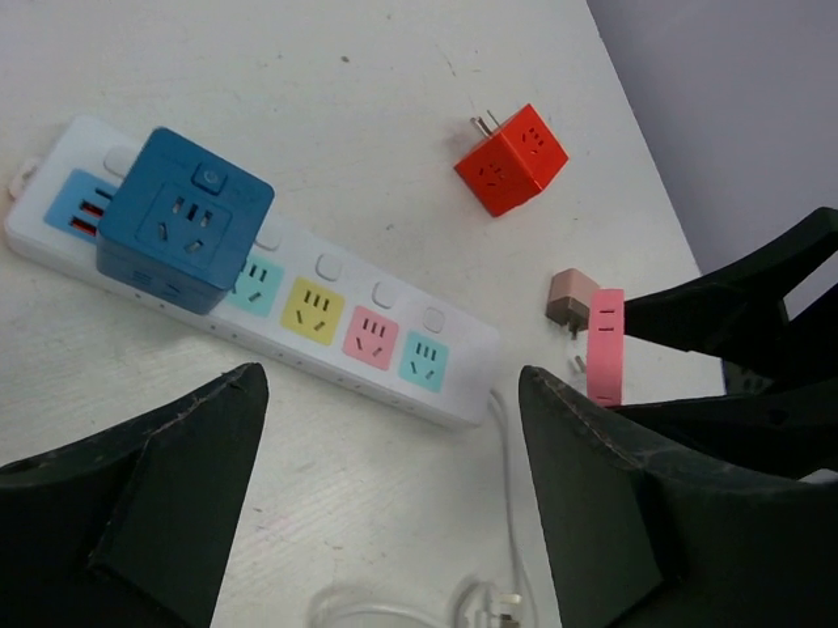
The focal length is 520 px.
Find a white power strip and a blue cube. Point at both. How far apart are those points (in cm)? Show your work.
White power strip: pixel (385, 340), depth ~ 33.5 cm
Blue cube: pixel (181, 221), depth ~ 22.4 cm
Offset across the image ~ 10.2 cm
Depth offset = 33.5 - 22.4 = 11.1 cm
Distance = sqrt(offset across the image**2 + depth offset**2) = sqrt(10.2**2 + 11.1**2) = 15.1 cm
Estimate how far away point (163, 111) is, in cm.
32.0
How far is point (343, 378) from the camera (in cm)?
32.5
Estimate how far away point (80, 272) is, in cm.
26.4
